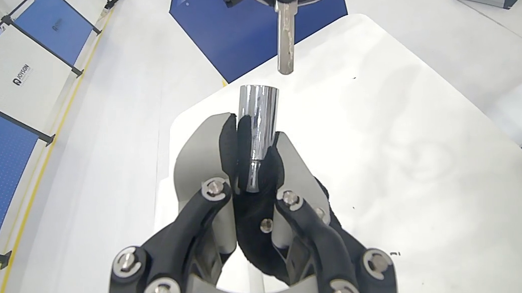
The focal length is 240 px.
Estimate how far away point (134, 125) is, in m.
2.086
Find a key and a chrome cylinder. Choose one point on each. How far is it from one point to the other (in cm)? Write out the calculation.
Key: pixel (285, 34), depth ≈ 10.8 cm
Chrome cylinder: pixel (258, 118), depth ≈ 10.9 cm
Difference in the image plane ≈ 4.0 cm
Depth difference = 10.9 − 10.8 = 0.1 cm
Straight-line distance = √(difference in the image plane² + depth difference²) = √(4.0² + 0.1²) = 4.0 cm
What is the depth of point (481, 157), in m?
0.307
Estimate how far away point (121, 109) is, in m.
2.380
